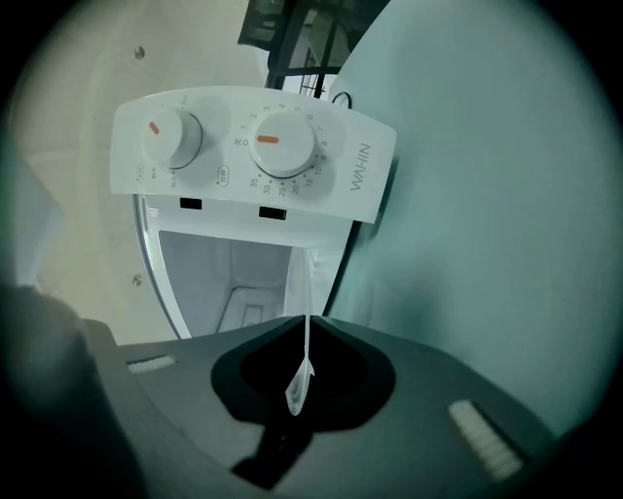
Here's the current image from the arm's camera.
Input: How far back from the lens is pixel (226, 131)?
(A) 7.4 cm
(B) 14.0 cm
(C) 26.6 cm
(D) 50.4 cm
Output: (A)
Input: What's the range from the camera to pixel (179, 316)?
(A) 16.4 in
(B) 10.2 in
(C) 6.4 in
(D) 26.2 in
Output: (C)
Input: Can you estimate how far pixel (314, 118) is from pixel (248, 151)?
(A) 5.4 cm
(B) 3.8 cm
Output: (A)
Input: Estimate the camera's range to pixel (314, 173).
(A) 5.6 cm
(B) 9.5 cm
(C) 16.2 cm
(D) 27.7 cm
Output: (B)
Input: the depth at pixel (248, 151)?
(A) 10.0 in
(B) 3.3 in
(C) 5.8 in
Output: (B)
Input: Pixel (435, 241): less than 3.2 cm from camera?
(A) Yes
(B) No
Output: (B)
